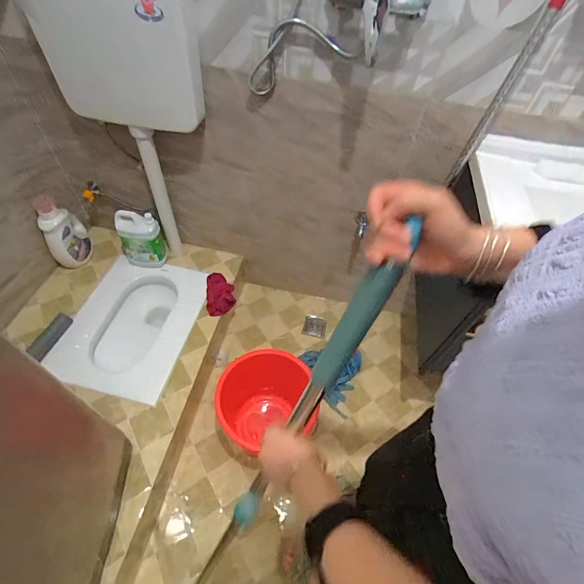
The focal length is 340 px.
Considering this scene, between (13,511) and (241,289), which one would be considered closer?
(13,511)

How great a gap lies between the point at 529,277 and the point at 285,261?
1.087 meters

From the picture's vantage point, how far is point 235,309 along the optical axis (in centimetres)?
144.9

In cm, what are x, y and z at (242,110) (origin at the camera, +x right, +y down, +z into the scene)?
(-13.7, -49.7, 92.1)

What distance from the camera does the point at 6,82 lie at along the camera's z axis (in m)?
1.025

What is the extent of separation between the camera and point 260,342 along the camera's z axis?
4.484 feet

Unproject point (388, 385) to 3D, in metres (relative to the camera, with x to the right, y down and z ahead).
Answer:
(0.371, 0.361, 1.299)

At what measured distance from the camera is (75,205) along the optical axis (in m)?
1.369

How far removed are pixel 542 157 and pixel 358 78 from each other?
51.0 cm

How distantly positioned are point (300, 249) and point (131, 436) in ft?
2.617

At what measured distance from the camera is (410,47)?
766mm

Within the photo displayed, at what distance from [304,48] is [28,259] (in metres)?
1.316

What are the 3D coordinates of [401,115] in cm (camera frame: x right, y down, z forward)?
(26.8, -43.4, 83.2)

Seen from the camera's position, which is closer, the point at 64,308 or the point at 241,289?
the point at 64,308

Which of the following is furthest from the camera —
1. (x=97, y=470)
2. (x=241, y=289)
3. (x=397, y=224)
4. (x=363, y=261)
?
(x=241, y=289)

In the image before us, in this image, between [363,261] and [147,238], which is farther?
[363,261]

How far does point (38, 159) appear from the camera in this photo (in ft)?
3.940

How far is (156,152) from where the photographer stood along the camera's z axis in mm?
1020

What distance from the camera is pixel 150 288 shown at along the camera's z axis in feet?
4.352

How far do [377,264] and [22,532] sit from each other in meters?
1.050

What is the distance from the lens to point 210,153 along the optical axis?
3.473 feet

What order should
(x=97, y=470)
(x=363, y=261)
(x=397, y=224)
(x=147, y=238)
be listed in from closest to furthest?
1. (x=397, y=224)
2. (x=97, y=470)
3. (x=147, y=238)
4. (x=363, y=261)

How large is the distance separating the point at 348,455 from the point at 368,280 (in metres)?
0.965
